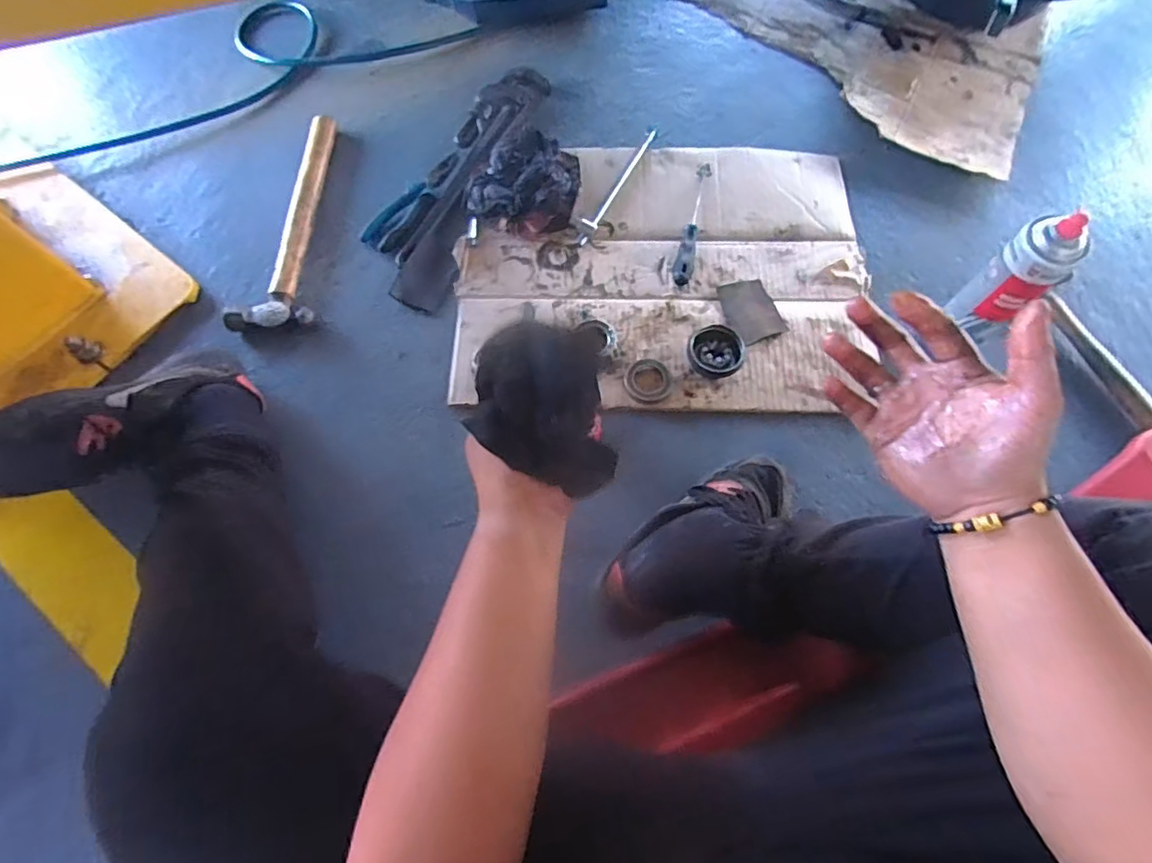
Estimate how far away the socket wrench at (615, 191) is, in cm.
86.6
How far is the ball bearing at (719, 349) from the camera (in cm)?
74.3
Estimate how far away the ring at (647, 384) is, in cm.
75.3
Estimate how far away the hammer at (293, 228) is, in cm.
86.9
